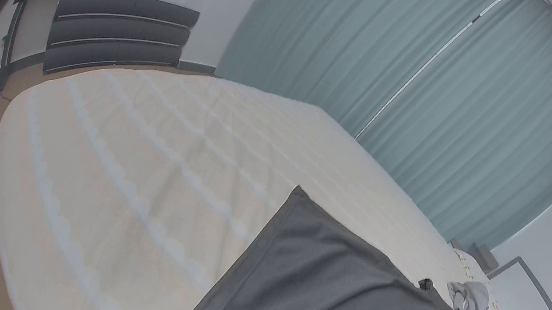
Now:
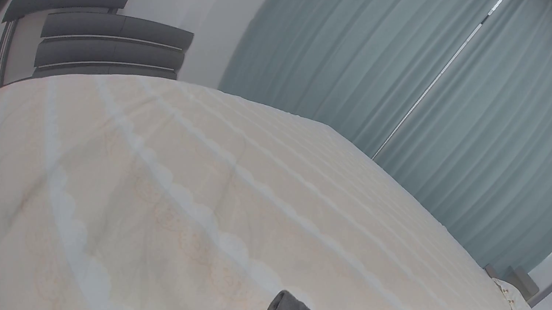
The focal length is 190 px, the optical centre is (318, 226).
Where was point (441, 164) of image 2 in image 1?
[416, 146]
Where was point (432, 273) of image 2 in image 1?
[375, 210]
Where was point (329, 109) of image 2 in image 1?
[322, 90]
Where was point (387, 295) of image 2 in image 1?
[338, 204]
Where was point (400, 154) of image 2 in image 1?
[381, 135]
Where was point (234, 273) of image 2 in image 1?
[281, 178]
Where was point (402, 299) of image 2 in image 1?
[347, 209]
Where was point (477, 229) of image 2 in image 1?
[445, 205]
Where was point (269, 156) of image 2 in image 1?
[284, 136]
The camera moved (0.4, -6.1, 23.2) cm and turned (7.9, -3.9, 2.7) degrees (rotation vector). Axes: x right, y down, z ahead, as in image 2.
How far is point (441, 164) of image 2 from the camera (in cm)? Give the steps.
In image 1: (416, 146)
Lens distortion: too large to triangulate
Estimated depth ≈ 111.9 cm
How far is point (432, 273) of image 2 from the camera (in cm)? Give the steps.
In image 1: (375, 210)
Lens distortion: too large to triangulate
Estimated depth ≈ 29.3 cm
